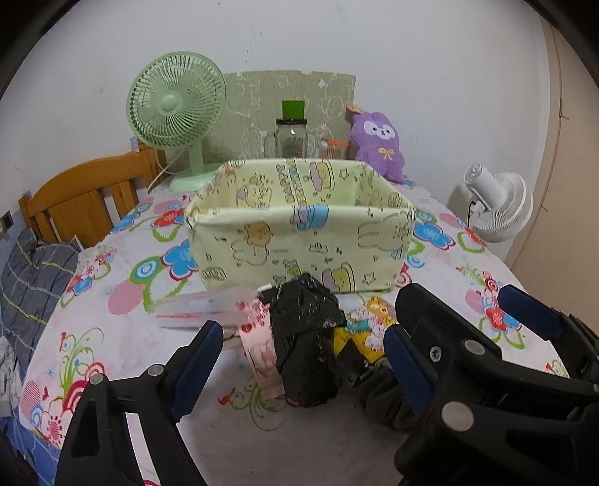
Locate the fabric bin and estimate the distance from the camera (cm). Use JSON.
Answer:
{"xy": [300, 232], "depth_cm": 17.7}

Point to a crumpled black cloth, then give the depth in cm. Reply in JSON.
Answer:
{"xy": [305, 337], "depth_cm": 14.3}

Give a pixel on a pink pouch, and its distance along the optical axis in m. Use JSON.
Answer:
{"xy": [258, 348], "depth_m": 0.166}

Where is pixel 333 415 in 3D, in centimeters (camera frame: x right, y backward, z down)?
(2.2, -13.7, 11.1)

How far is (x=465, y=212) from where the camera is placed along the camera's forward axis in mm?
790

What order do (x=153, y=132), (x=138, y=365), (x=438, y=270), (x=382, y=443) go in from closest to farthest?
(x=382, y=443) < (x=138, y=365) < (x=438, y=270) < (x=153, y=132)

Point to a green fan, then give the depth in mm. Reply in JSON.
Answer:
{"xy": [176, 111], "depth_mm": 317}

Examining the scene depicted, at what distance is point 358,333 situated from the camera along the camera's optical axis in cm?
16.7

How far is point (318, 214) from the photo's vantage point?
6.59 inches

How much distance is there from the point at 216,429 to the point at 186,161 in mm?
675

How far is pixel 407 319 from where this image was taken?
8.5cm

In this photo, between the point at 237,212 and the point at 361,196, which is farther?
the point at 361,196

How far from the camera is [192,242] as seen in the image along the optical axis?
0.563 ft

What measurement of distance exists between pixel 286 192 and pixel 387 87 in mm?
536

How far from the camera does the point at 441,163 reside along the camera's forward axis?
2.169 ft

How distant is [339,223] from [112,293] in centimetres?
28.0

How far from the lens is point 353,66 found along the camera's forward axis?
18.05 inches

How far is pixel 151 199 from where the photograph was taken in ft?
1.455

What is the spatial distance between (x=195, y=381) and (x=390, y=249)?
182 millimetres

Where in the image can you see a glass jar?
[292,138]

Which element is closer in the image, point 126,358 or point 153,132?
point 126,358

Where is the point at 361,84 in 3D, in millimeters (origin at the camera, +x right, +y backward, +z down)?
(170, -496, -501)
